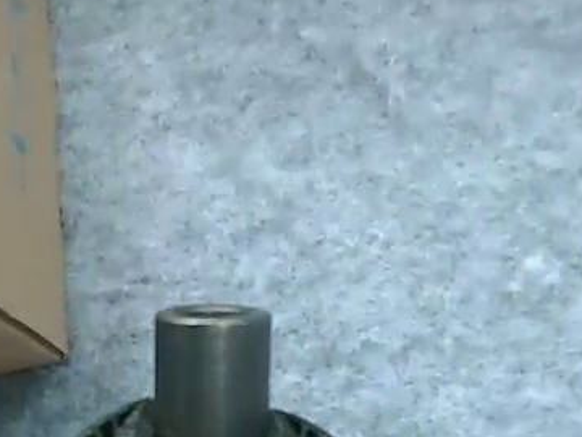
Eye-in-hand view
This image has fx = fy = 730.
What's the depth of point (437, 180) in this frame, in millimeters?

182 mm.

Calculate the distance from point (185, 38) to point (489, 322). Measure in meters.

0.115 m.

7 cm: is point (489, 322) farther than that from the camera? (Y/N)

Y.

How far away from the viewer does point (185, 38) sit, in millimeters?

211 mm.

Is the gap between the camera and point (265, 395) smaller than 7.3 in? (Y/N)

Y.

